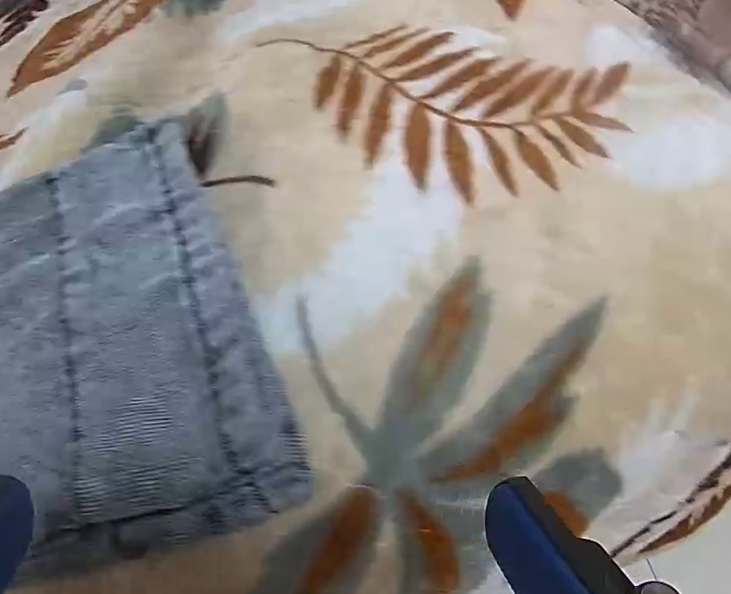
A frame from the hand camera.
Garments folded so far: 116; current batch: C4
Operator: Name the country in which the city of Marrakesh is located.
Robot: Morocco
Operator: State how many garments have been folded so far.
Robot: 116 garments
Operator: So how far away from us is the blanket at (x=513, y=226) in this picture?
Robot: 207 millimeters.
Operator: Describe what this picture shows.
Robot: A piece of faded blue denim with dark stitching lies on a cream fabric printed with brown and grey-green leaves, with blue-tipped gripper fingers at the bottom edge.
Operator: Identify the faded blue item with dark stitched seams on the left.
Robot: It is a piece of denim, possibly a folded garment.
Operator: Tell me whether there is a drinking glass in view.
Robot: No, there isn't.
